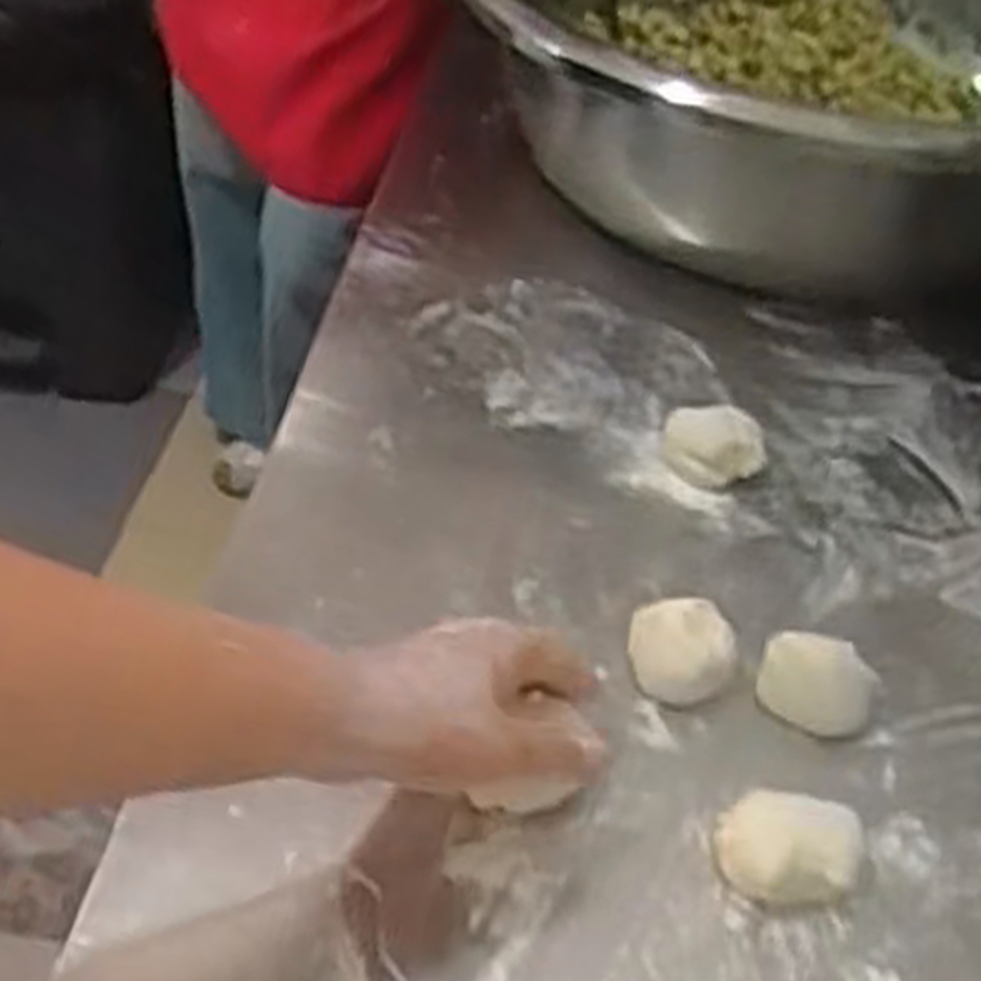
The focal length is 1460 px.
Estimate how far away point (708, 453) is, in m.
0.748
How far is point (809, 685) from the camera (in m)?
0.641
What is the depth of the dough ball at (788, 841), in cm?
57.3
